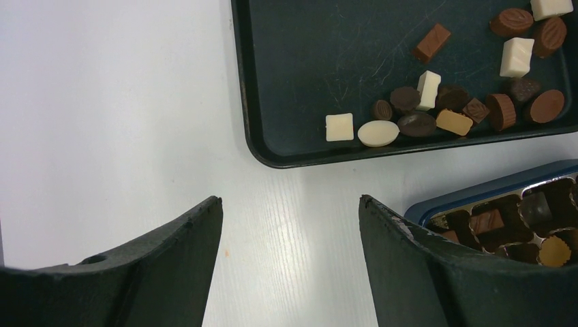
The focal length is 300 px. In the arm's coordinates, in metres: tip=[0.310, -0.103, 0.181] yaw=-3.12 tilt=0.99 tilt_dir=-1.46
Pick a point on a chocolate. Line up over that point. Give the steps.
Chocolate: at (428, 48)
Where the gripper would land: (313, 196)
Gap right in the image ≈ 0.119 m
Gap up in the image ≈ 0.148 m
Image right, in the arm's axes = (cos(yaw), sin(yaw)) = (cos(-3.12), sin(-3.12)) = (-1.000, -0.022)
Image up, in the arm's axes = (-sin(yaw), cos(yaw)) = (0.022, -1.000)
Move = gap right × image right + gap up × image up = 0.119 × (-1.000, -0.022) + 0.148 × (0.022, -1.000) = (-0.116, -0.151) m
New position = tip + move = (0.310, -0.103) + (-0.116, -0.151) = (0.194, -0.254) m
Length of the move = √((-0.116)² + (-0.151)²) = 0.190 m
Lined up to begin with (within 0.02 m)? 0.190 ≥ 0.02, so no
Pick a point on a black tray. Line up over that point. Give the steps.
Black tray: at (326, 58)
Where the gripper would land: (313, 196)
Gap right in the image ≈ 0.016 m
Gap up in the image ≈ 0.151 m
Image right, in the arm's axes = (cos(yaw), sin(yaw)) = (cos(-3.12), sin(-3.12)) = (-1.000, -0.022)
Image up, in the arm's axes = (-sin(yaw), cos(yaw)) = (0.022, -1.000)
Move = gap right × image right + gap up × image up = 0.016 × (-1.000, -0.022) + 0.151 × (0.022, -1.000) = (-0.013, -0.151) m
New position = tip + move = (0.310, -0.103) + (-0.013, -0.151) = (0.297, -0.254) m
Length of the move = √((-0.013)² + (-0.151)²) = 0.152 m
Lined up to begin with (within 0.02 m)? 0.152 ≥ 0.02, so no
